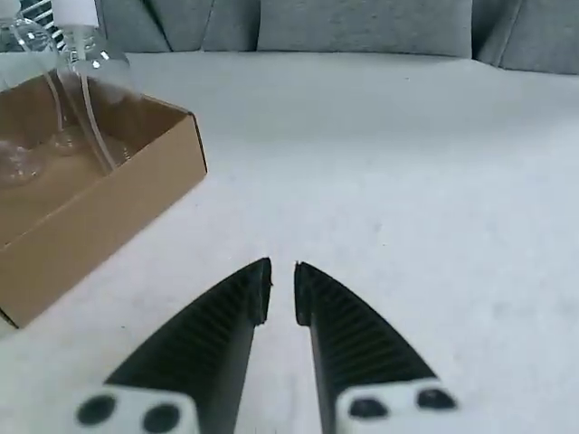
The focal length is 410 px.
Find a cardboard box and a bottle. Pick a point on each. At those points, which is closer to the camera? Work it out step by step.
Cardboard box: pixel (65, 221), depth ≈ 22.1 cm
Bottle: pixel (95, 74), depth ≈ 26.3 cm
Compare the depths: 22.1 < 26.3
Closer: cardboard box
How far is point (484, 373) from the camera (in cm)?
19.9
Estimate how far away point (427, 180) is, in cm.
30.3
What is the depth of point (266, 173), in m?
0.314
